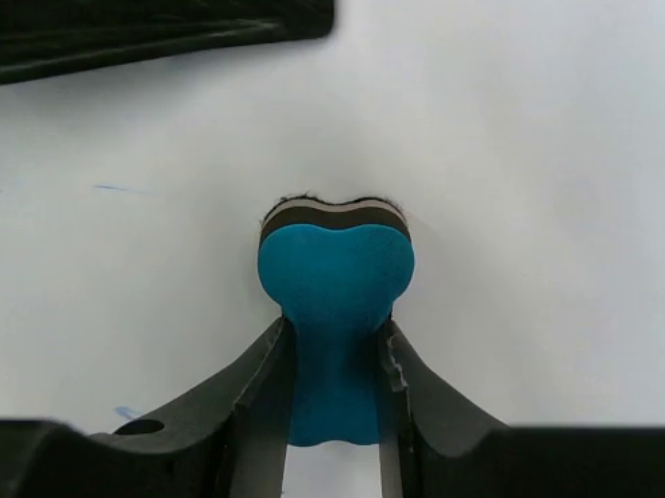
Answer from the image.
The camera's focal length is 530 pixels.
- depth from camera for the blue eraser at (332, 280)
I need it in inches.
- approximately 5.0 inches
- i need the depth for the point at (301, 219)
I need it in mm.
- approximately 127 millimetres
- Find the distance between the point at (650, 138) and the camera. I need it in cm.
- approximately 13.2 centimetres
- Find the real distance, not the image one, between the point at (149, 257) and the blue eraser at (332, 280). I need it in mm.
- approximately 50 millimetres
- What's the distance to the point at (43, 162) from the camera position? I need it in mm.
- approximately 132 millimetres
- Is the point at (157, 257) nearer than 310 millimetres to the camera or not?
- yes
